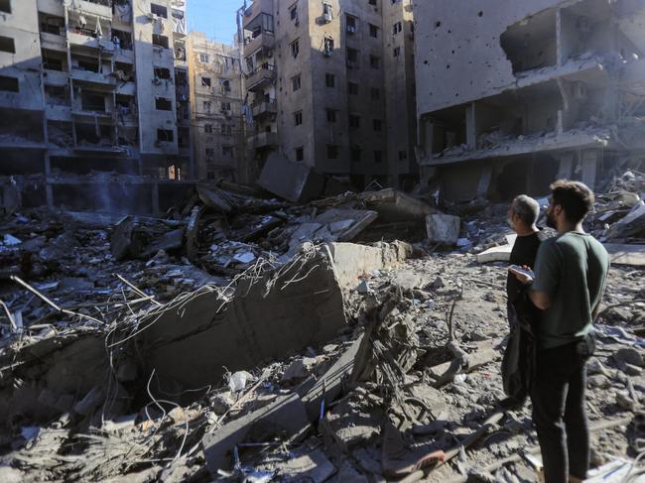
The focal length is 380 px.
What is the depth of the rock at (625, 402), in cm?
260.0
